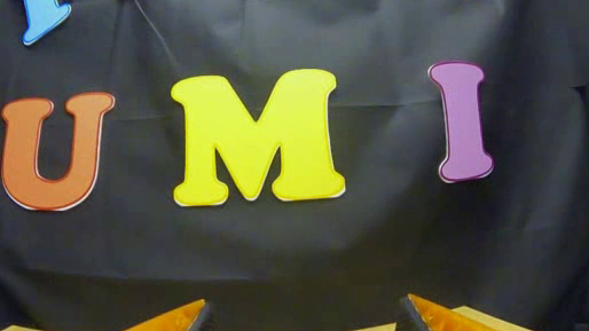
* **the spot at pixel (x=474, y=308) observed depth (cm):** 60
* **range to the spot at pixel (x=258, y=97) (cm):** 55
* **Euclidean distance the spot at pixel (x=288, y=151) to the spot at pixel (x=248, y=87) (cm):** 13
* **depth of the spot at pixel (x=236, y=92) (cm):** 55
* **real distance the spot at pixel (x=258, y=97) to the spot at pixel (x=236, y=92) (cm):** 4
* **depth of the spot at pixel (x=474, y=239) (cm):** 59
